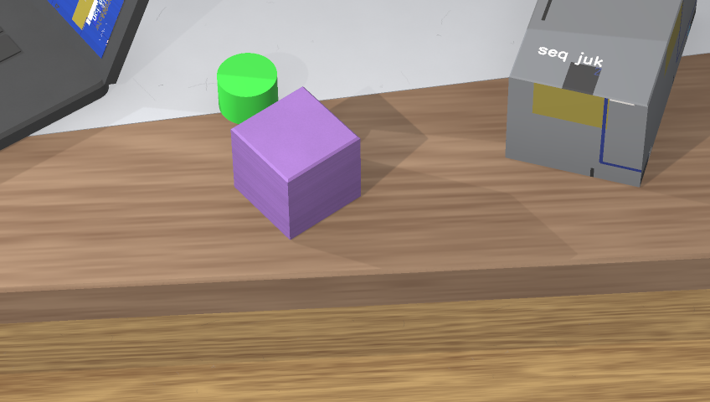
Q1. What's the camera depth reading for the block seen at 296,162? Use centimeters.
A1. 145

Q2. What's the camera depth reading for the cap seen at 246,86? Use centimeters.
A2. 151

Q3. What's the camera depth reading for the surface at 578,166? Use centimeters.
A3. 150

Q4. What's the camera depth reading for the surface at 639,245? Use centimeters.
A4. 147

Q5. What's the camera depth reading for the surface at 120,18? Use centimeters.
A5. 152

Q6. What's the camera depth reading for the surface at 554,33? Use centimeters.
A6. 148

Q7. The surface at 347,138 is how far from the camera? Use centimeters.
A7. 146

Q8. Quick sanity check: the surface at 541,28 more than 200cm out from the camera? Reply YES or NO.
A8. NO

